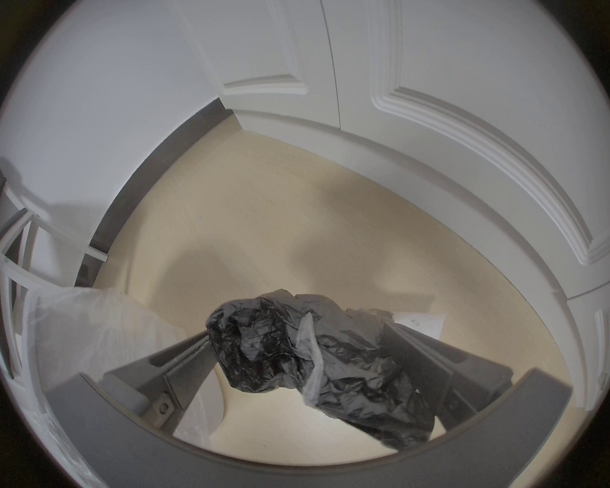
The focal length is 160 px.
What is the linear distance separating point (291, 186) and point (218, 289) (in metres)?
0.222

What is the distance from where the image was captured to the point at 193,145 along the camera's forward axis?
1.660 ft

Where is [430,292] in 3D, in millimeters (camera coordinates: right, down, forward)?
(166, 63, 180)

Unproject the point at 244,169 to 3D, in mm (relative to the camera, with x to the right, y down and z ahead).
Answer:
(-142, -178, 351)

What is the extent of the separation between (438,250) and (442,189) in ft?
0.286

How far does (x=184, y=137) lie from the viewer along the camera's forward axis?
0.464 metres

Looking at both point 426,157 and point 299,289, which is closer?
point 426,157

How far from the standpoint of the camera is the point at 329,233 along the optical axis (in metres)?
0.244

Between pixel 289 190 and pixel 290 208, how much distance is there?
43 mm

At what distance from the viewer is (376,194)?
251 millimetres

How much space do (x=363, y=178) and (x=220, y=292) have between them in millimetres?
311

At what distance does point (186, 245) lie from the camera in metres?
0.301

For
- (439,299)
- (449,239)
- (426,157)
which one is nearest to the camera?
(426,157)

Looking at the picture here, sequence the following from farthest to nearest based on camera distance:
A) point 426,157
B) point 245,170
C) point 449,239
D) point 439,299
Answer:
point 245,170, point 449,239, point 439,299, point 426,157

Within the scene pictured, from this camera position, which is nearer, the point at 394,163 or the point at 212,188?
the point at 394,163

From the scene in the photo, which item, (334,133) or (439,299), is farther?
(334,133)

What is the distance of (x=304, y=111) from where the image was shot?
0.701 ft

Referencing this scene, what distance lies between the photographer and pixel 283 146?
355 mm

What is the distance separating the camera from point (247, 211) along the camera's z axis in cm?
29.6

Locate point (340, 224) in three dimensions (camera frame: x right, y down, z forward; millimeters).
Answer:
(54, -31, 245)

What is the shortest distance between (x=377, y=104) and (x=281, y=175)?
0.221 meters

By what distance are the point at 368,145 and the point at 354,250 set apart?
151mm

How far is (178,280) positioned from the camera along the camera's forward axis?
272mm
